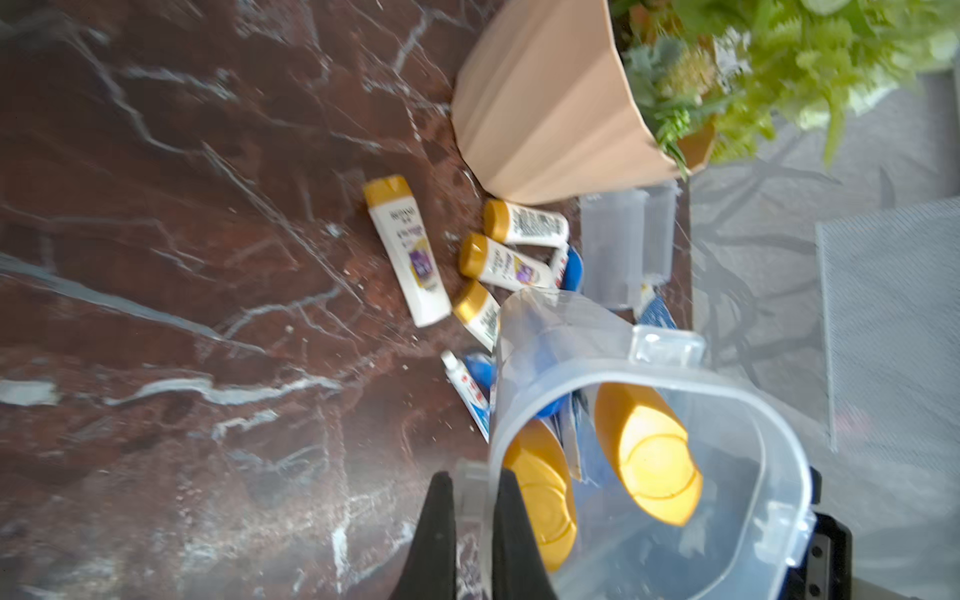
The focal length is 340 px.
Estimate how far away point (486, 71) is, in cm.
28.3
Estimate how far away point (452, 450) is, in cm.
32.8
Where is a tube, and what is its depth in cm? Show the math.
Location: (395, 213)
Edges: (389, 257), (428, 242)
Size in the image = √((428 − 389)² + (257 − 242)²) = 42 px
Physical size ≈ 3.5 cm
Distance from the camera = focal length × physical size ÷ size in the image = 340 × 3.5 ÷ 42 = 28.3 cm
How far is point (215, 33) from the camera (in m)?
0.23
